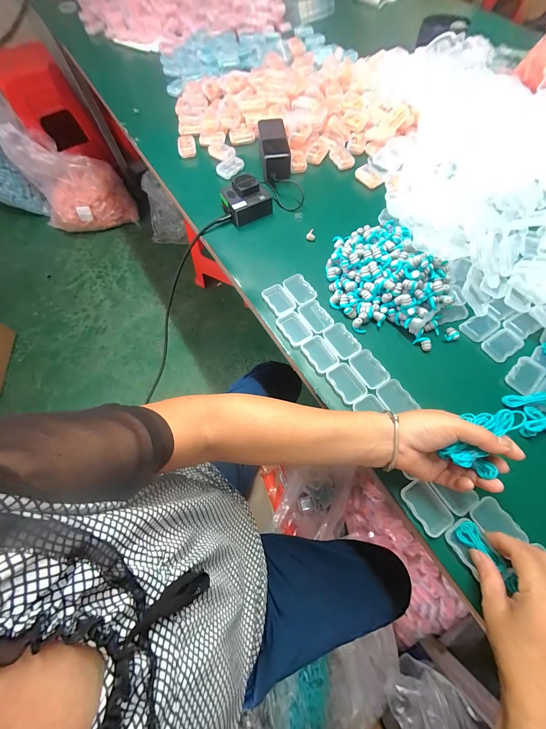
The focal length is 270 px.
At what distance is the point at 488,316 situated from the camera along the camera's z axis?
40.9cm

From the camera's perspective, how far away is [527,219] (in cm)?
46.8

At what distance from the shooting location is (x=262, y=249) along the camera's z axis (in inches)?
19.04

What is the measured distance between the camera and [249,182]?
48.2cm

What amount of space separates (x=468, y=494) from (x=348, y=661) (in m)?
0.826

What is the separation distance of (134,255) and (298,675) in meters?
1.828

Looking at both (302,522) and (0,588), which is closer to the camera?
(0,588)

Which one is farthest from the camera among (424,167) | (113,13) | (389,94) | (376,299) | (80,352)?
(80,352)

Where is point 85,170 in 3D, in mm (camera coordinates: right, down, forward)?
(-1023, -1050, 1467)

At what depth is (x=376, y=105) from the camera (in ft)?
1.898

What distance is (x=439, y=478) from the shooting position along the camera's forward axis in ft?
0.945

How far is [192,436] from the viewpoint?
26.4cm

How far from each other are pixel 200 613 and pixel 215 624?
2.3 cm

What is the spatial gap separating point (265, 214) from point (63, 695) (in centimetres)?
59.9

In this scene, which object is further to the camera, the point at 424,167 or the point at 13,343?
the point at 13,343

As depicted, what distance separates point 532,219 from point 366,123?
378mm

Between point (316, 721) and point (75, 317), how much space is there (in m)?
1.710

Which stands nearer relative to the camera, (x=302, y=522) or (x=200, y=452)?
(x=200, y=452)

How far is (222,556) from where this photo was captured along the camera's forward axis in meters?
0.319

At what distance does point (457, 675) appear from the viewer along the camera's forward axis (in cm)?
67.0

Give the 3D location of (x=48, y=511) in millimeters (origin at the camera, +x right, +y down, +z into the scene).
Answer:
(-141, 92, 169)

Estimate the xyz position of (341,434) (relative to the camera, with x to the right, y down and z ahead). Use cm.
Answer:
(7.0, 7.2, 27.9)

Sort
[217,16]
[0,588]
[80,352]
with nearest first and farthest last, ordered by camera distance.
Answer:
1. [0,588]
2. [217,16]
3. [80,352]
